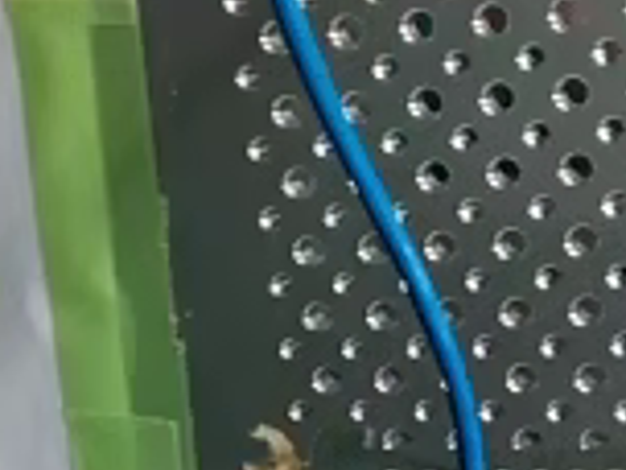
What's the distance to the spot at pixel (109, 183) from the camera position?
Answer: 0.379 m
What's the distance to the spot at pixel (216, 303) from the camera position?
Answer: 0.377 m
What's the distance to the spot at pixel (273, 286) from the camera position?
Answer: 0.370 m
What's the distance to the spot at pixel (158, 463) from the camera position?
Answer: 0.401 m
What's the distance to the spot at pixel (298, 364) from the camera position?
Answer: 0.373 m
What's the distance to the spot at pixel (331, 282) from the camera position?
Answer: 0.362 m
